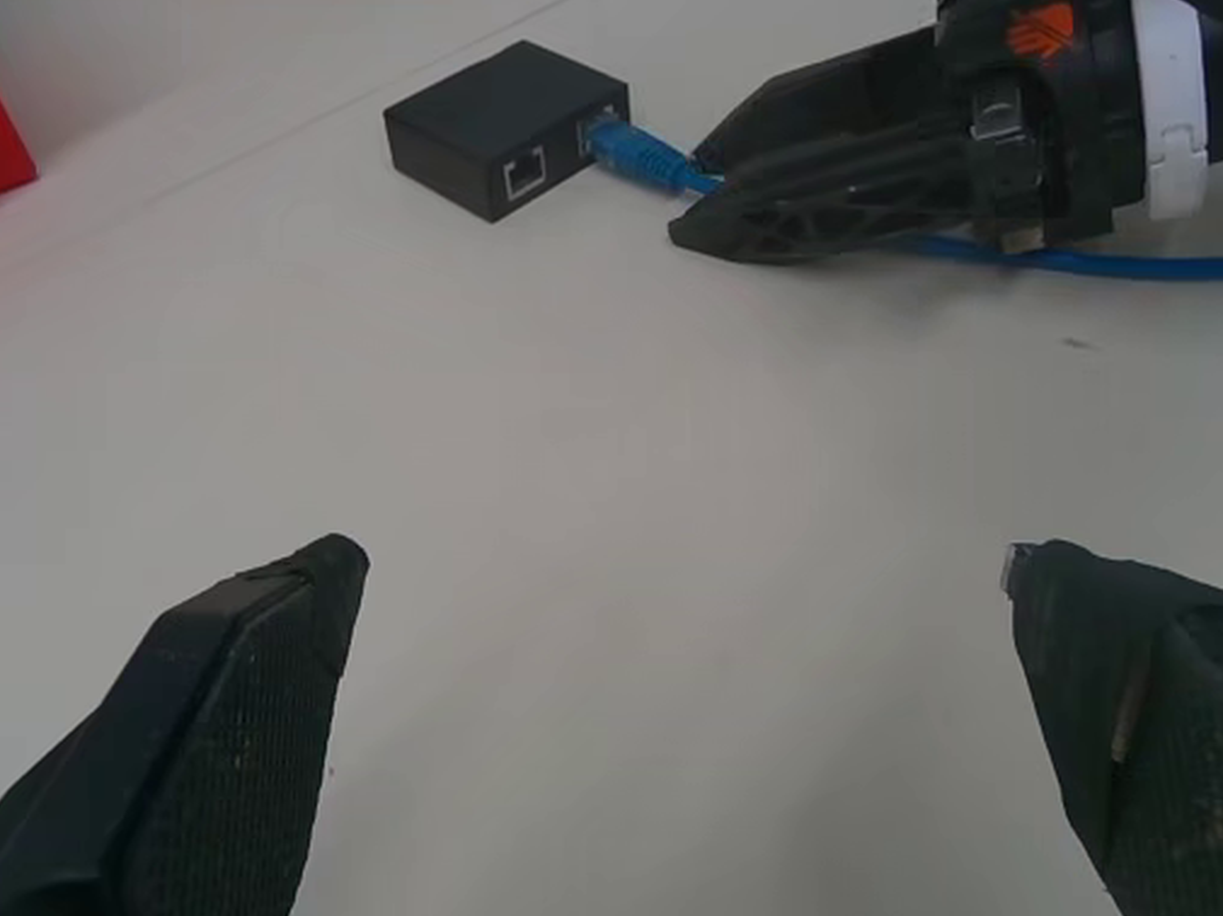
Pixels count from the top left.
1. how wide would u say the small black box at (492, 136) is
It's about 6.3 cm across.
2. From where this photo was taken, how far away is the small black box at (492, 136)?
I'd estimate 26.1 cm.
